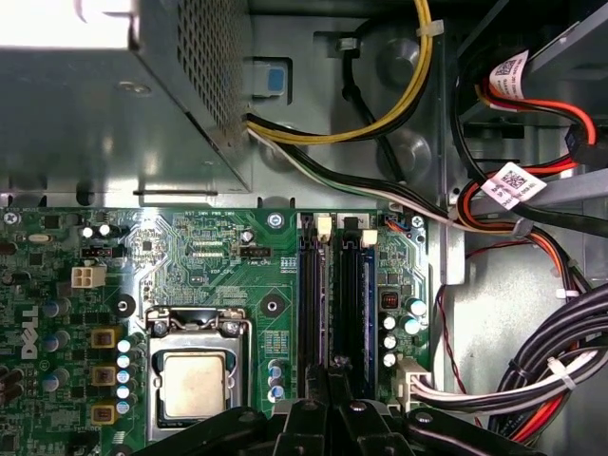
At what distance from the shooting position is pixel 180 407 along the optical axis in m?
0.18

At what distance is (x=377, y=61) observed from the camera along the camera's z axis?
0.21 meters

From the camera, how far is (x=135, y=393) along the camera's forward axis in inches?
7.27

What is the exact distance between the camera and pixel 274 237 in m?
0.19

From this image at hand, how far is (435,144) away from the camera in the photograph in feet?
0.68

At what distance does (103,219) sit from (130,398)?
0.09 metres

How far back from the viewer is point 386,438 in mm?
83

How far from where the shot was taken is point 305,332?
0.19 m

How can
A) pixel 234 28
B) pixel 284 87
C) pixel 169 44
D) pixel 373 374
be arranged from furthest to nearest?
pixel 284 87
pixel 373 374
pixel 234 28
pixel 169 44

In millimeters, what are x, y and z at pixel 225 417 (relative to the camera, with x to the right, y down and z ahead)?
(-20, 48, 98)

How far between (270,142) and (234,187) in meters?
0.03

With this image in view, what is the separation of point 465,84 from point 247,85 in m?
0.10

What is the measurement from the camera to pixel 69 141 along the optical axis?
0.10 metres

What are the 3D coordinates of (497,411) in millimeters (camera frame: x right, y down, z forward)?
(75, 69, 144)

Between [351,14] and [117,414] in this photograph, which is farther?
[351,14]

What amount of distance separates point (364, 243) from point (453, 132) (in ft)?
0.20

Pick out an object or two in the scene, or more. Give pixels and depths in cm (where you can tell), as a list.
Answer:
- ram (360, 304): 18.0 cm
- cables (513, 381)
- board (219, 249): 19.2 cm

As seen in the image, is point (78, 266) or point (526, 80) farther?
point (78, 266)
